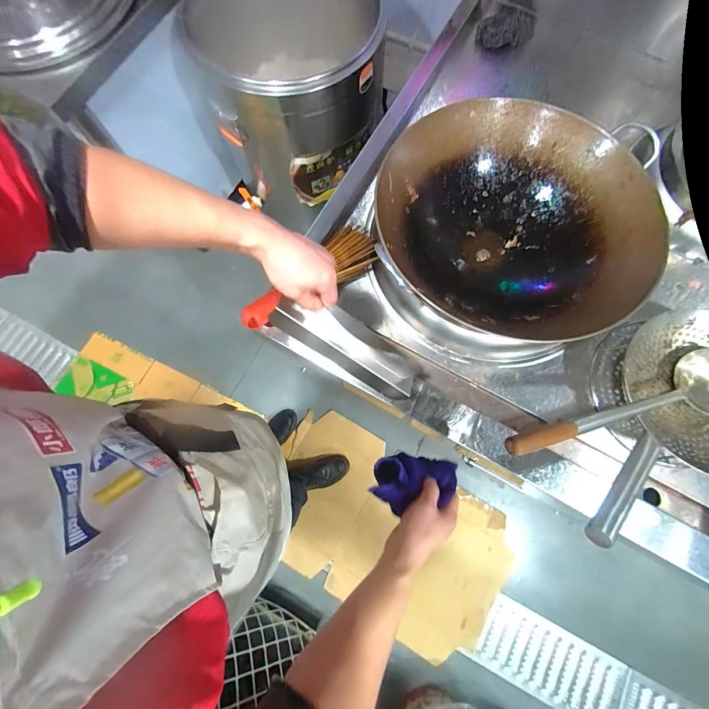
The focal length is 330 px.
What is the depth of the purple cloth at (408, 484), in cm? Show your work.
Opposite edges: (369, 488), (456, 488)
Physical size ≈ 13.0 cm
Apparent size = 456 − 369 = 87 px
Depth = focal length × physical size / apparent size = 330 × 13.0 / 87 = 49.3 cm
